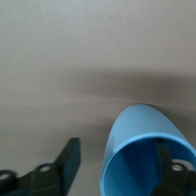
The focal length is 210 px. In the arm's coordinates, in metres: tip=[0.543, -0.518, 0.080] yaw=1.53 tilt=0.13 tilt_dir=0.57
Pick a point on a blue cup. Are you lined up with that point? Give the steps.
Blue cup: at (147, 153)
Going straight down, the gripper lands at: (116, 133)
Gap right in the picture: about 0.034 m
Gap up in the picture: about -0.047 m
Picture right, in the arm's axes = (cos(yaw), sin(yaw)) = (cos(1.53), sin(1.53)) = (0.041, 0.999)
Picture up, in the arm's axes = (-sin(yaw), cos(yaw)) = (-0.999, 0.041)
Move = gap right * picture right + gap up * picture up = 0.034 * (0.041, 0.999) + (-0.047) * (-0.999, 0.041) = (0.048, 0.032) m
Target = tip + move = (0.543, -0.518) + (0.048, 0.032) = (0.591, -0.486) m
Length of the move = sqrt(0.048^2 + 0.032^2) = 0.058 m
Lined up (within 0.02 m)? 0.058 >= 0.02, so no
